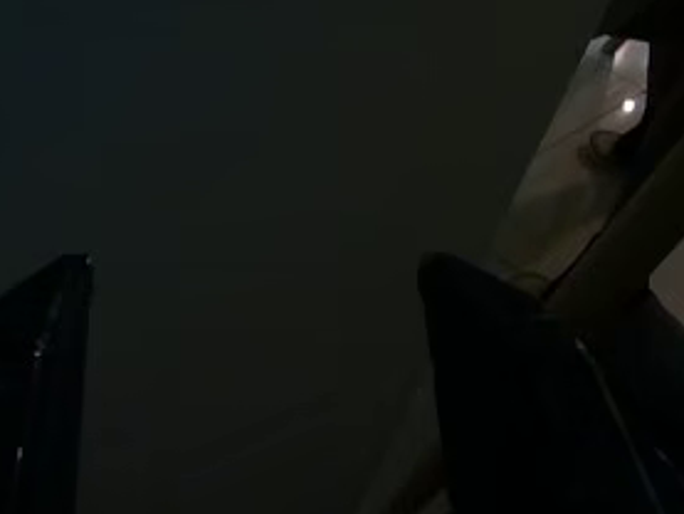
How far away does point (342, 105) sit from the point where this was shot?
Approx. 0.379 meters
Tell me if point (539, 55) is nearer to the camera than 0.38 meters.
No
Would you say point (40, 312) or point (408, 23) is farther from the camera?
Point (408, 23)
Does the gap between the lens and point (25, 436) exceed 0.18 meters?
No
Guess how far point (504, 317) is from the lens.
Approx. 0.099 meters
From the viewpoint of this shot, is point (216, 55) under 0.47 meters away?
Yes
